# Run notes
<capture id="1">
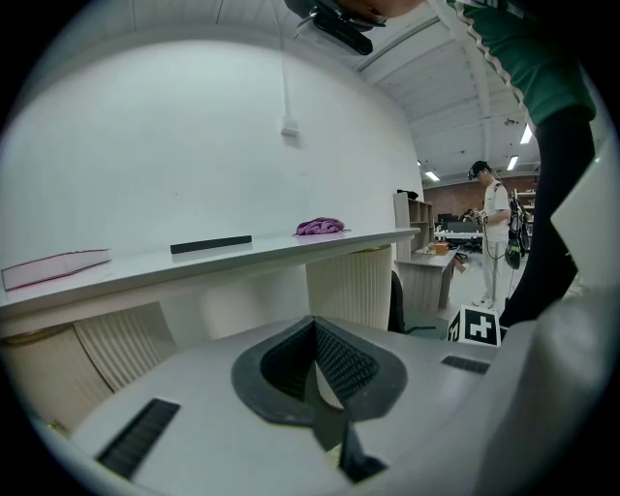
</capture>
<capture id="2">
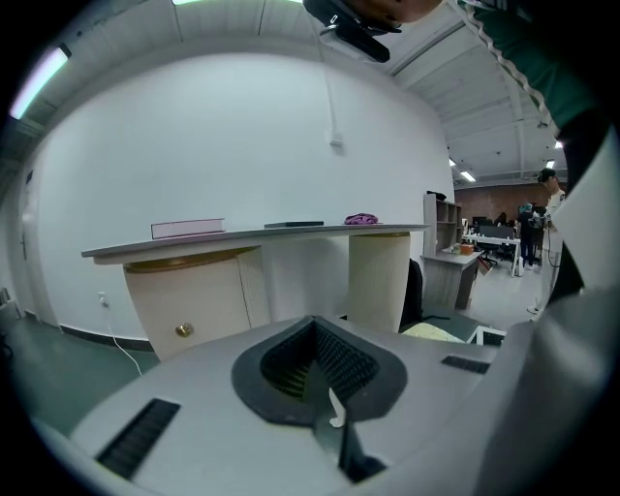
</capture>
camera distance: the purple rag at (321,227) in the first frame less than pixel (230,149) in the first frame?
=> Yes.
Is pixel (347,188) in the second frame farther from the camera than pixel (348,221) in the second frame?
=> Yes.
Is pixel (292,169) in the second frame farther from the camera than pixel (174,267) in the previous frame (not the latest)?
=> Yes.
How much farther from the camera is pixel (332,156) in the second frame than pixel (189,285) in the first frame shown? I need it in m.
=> 0.739 m.
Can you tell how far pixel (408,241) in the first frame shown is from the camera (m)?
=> 1.114 m.
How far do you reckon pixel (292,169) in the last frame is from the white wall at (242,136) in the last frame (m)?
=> 0.340 m.
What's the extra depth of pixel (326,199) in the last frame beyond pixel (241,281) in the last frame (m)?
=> 0.545 m.
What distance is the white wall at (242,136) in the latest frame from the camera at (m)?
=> 0.654 m.
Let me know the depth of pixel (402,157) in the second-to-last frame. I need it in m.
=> 1.267 m.
